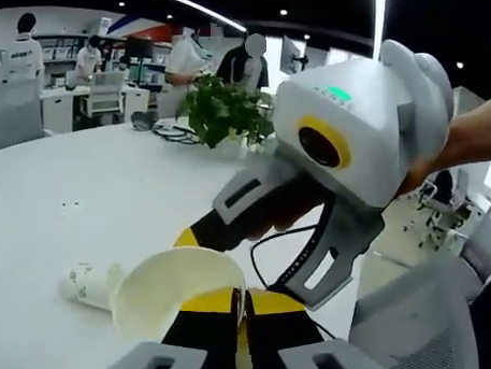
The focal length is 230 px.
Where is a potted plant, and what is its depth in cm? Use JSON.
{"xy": [226, 112], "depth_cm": 72.2}
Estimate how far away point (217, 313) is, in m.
0.084
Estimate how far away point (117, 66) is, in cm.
376.5
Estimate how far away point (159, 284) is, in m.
0.132
